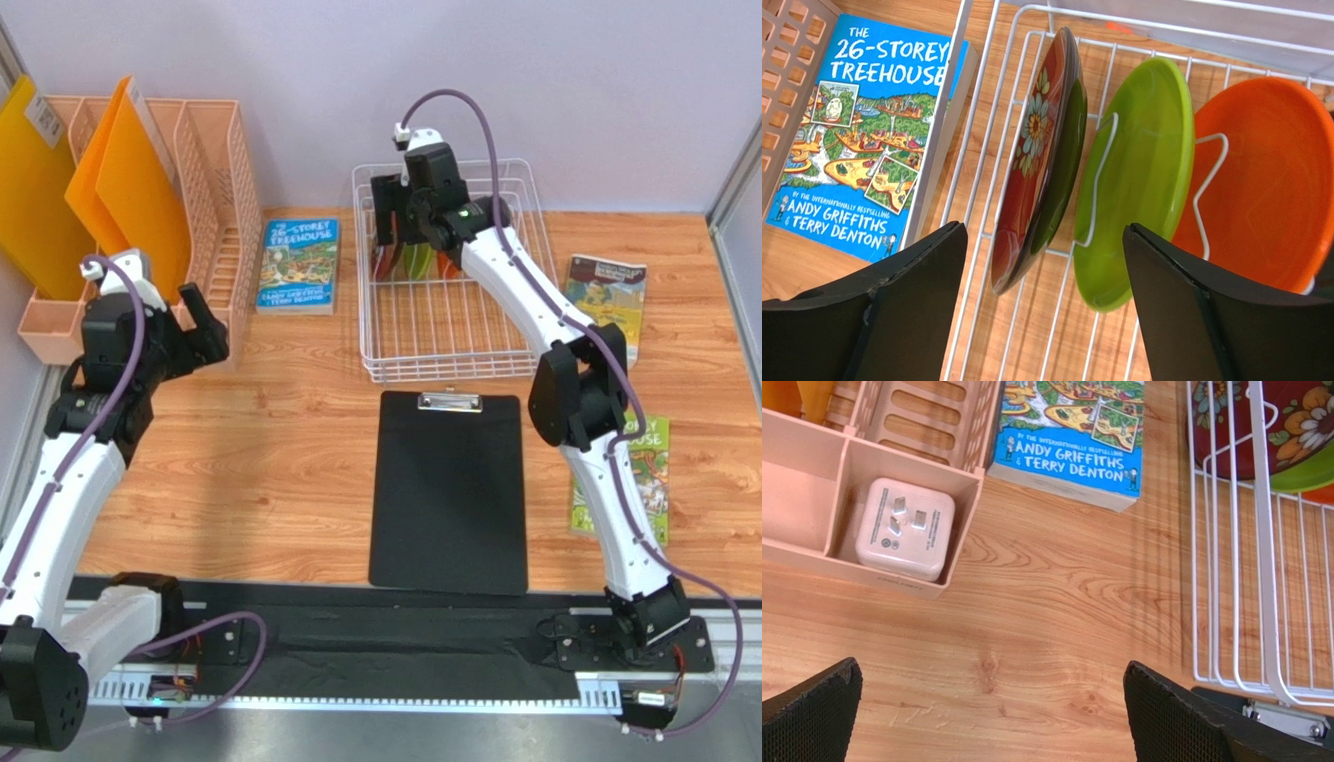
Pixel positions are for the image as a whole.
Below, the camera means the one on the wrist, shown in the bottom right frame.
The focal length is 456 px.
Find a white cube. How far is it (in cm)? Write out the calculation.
Location: (905, 529)
Opposite edges: (860, 518), (948, 538)
Size in the image = √((948 - 860)² + (538 - 518)²) = 90 px
Physical size ≈ 5.7 cm
Distance from the camera = focal length × physical size / size in the image = 456 × 5.7 / 90 = 28.9 cm
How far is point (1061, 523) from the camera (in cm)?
39.9
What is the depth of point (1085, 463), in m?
0.39
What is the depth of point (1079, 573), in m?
0.40
